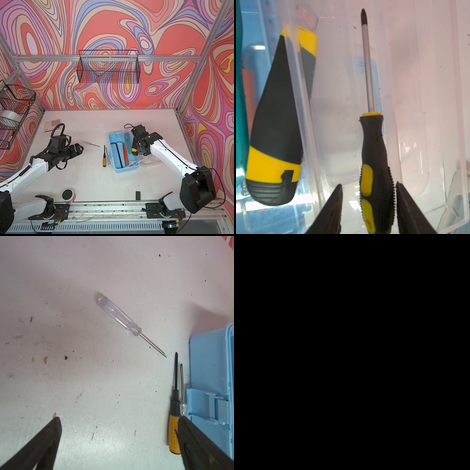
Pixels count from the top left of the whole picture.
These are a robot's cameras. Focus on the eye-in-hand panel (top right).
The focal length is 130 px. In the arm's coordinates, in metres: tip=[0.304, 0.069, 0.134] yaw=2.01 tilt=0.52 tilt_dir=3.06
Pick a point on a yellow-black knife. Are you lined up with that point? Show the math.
Yellow-black knife: pixel (275, 125)
Spot straight below the gripper: (366, 191)
Offset right in the picture ≈ -0.067 m
Offset up in the picture ≈ 0.044 m
Picture right, in the arm's axes = (cos(yaw), sin(yaw)) = (cos(2.01), sin(2.01)) = (-0.425, 0.905)
Picture up, in the arm's axes = (-sin(yaw), cos(yaw)) = (-0.905, -0.425)
Move = offset right · picture right + offset up · picture up = -0.067 · (-0.425, 0.905) + 0.044 · (-0.905, -0.425) = (-0.011, -0.079) m
New position = tip + move = (0.304, 0.069) + (-0.011, -0.079) = (0.293, -0.010) m
Distance to move = √((-0.011)² + (-0.079)²) = 0.080 m
Lined up (within 0.02 m)? 0.080 ≥ 0.02, so no
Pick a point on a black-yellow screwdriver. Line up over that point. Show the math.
Black-yellow screwdriver: pixel (373, 141)
Spot straight below the gripper: (366, 191)
Offset right in the picture ≈ 0.004 m
Offset up in the picture ≈ 0.035 m
Picture right, in the arm's axes = (cos(yaw), sin(yaw)) = (cos(2.01), sin(2.01)) = (-0.425, 0.905)
Picture up, in the arm's axes = (-sin(yaw), cos(yaw)) = (-0.905, -0.425)
Move = offset right · picture right + offset up · picture up = 0.004 · (-0.425, 0.905) + 0.035 · (-0.905, -0.425) = (-0.033, -0.011) m
New position = tip + move = (0.304, 0.069) + (-0.033, -0.011) = (0.271, 0.058) m
Distance to move = √((-0.033)² + (-0.011)²) = 0.035 m
Lined up before moving (within 0.02 m)? 0.035 ≥ 0.02, so no
